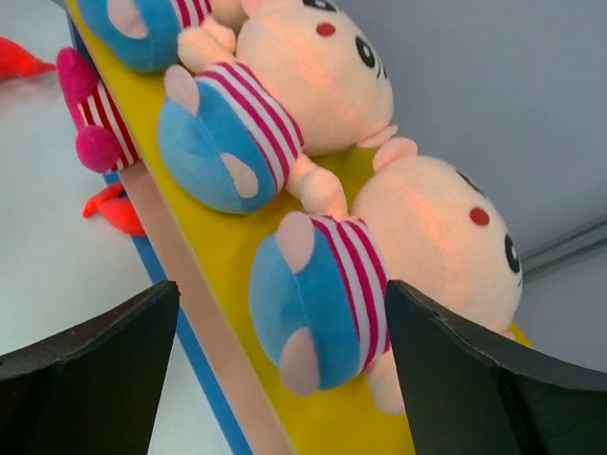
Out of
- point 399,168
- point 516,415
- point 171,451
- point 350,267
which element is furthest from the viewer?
point 171,451

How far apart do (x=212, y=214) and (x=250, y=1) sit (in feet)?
0.489

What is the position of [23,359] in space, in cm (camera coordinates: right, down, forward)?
(-5.4, 2.5, 7.6)

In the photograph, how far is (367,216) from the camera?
22.2 centimetres

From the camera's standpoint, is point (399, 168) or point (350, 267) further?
point (399, 168)

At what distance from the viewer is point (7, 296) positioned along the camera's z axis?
0.456 metres

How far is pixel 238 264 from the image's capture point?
26.9 centimetres

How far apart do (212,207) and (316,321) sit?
0.367 ft

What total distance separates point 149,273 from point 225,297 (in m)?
0.300

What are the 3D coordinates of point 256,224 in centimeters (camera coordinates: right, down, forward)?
(-3.3, -0.2, 28.6)

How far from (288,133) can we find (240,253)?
0.084 metres

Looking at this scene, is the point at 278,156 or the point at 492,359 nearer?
the point at 492,359

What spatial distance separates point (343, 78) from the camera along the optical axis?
252mm

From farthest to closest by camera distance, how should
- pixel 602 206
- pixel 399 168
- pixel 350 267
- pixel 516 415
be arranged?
pixel 602 206, pixel 399 168, pixel 350 267, pixel 516 415

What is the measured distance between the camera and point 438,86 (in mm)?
495

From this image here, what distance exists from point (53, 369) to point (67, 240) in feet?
1.644

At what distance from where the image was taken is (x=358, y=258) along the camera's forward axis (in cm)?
20.0

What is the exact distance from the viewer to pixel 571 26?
0.389 meters

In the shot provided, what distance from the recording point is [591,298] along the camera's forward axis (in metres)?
0.500

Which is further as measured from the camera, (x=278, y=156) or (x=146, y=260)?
(x=146, y=260)

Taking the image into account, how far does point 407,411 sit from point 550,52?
0.426 m

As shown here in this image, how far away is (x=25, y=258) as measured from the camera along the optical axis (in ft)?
1.573

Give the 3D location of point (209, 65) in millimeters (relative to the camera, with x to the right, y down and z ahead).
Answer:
(-59, -100, 253)
